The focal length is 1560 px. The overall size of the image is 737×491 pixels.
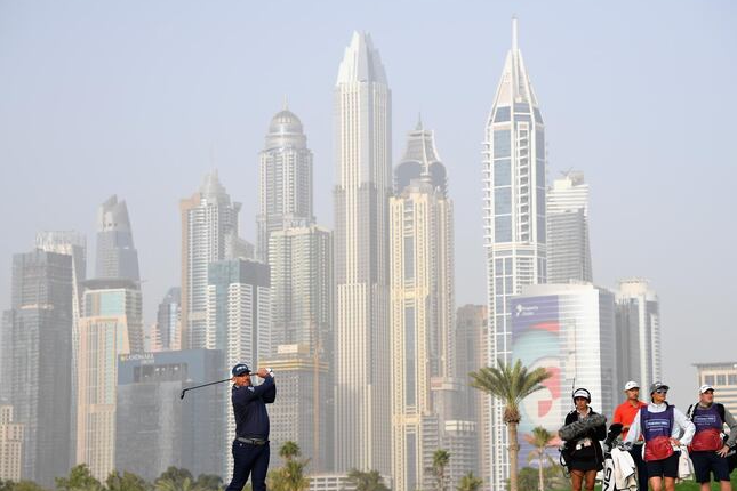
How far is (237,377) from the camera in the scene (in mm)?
21051

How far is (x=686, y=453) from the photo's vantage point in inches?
844

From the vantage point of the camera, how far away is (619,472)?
830 inches

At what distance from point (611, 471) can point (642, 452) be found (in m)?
0.67

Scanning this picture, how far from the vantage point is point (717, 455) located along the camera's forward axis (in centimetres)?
2338

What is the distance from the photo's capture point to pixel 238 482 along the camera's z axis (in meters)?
21.2

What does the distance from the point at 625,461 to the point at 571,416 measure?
1049 mm

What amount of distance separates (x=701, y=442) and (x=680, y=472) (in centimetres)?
218

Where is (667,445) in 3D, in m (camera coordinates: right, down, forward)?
(4.08, 2.74, 21.33)

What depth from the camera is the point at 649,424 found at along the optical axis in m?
21.5

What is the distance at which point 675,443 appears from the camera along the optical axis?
21.3 meters

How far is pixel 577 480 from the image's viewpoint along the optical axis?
21.8 metres

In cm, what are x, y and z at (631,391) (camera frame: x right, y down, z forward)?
(369, 205, 2197)

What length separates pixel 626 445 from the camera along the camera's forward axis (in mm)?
21545

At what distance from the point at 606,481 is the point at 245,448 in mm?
4945

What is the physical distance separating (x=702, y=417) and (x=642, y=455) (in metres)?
2.17

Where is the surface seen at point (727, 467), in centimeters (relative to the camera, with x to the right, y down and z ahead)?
(540, 335, 2355)
